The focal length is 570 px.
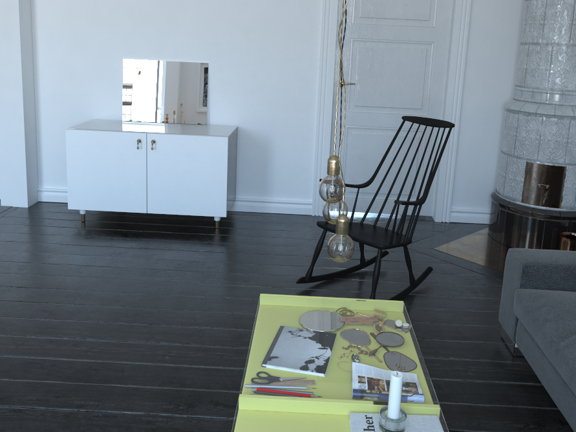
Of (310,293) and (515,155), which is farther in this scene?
(515,155)

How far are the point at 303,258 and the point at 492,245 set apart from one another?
1.49 meters

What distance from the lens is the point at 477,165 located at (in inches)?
185

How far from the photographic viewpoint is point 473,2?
431cm

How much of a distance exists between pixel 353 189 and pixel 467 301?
67.2 inches

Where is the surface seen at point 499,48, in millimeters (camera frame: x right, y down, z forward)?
(1695, -1333, 4407)

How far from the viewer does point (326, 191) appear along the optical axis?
1.54 meters

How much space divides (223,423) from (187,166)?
2.31 meters

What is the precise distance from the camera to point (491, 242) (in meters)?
4.39

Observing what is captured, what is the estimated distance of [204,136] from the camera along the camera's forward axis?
13.7ft

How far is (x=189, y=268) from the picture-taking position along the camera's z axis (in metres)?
3.70

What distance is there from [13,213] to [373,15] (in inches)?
129

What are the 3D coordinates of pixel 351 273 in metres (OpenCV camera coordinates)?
(0.41, 0.36, 3.71)

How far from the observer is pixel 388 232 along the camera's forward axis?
347 cm

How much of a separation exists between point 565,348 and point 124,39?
3.82 m

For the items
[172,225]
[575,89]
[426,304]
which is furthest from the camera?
[172,225]

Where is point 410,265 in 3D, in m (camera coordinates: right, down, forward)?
(0.72, 0.29, 3.41)

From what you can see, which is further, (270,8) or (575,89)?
(270,8)

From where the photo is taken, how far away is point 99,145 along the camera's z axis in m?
4.21

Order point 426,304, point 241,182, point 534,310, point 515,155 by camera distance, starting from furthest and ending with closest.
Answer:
point 241,182
point 515,155
point 426,304
point 534,310

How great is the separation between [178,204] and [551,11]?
302 centimetres

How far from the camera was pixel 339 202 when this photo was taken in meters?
1.63

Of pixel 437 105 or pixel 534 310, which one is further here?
pixel 437 105
